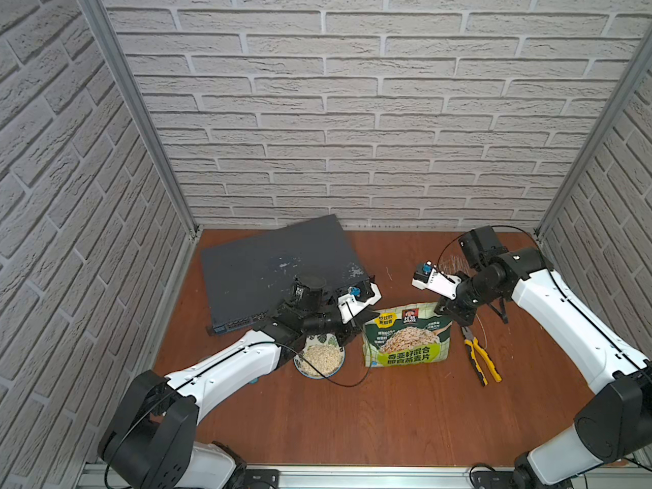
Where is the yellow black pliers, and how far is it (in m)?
(472, 344), 0.954 m
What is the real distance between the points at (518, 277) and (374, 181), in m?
0.663
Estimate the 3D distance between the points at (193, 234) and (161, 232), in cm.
16.7
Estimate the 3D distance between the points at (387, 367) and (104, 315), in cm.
66.7
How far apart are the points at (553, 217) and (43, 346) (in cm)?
135.5
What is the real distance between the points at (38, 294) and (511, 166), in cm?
116.6
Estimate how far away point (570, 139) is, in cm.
101.2
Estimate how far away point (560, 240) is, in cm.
118.6
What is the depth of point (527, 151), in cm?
104.5
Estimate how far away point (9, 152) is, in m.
0.585
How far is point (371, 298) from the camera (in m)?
0.695
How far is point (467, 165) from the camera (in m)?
1.087
